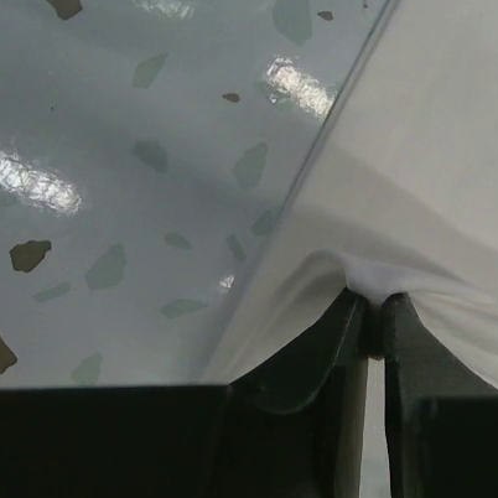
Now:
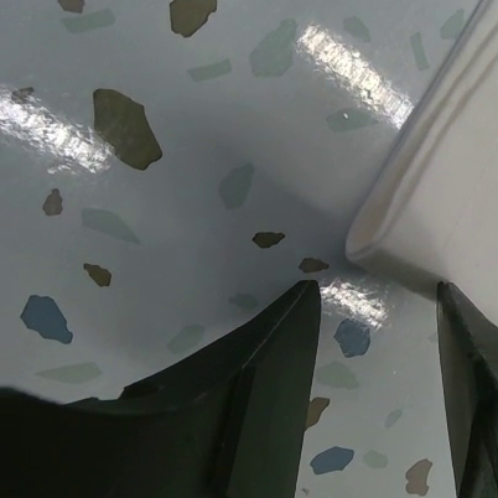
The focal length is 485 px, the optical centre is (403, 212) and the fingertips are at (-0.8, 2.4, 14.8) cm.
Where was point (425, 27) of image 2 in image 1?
[238, 229]
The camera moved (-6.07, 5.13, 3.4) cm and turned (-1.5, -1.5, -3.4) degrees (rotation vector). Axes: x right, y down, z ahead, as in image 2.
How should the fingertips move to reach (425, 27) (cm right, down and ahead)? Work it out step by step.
Same point in image 1: (238, 229)
Lens distortion: small
Corrected for the turn = (238, 229) rotated by (1.5, 1.5, 3.4) degrees = (252, 207)
Disparity in y = 207 - 27 = 180 px
Pixels from centre = 207 - 212 = -5 px
Depth = (focal length × move down - pixels from centre × move ahead) / disparity = (485 × 5.13 - (-5) × 3.4) / 180 = (2488.05 - (-17)) / 180 = 2505.05 / 180 = 13.9 cm
Right of the camera = (x - centre x) × depth / focal length = (425 - 403) × 13.9 / 485 = 0.6 cm
Down from the camera = (y - centre y) × depth / focal length = (27 - 212) × 13.9 / 485 = -5.3 cm
Offset = (right, down, depth) - fingertips = (0.6, -5.3, 13.9) - (-0.8, 2.4, 14.8) = (1.4, -7.7, -0.9) cm
Would closing now pinch that exact spot? no
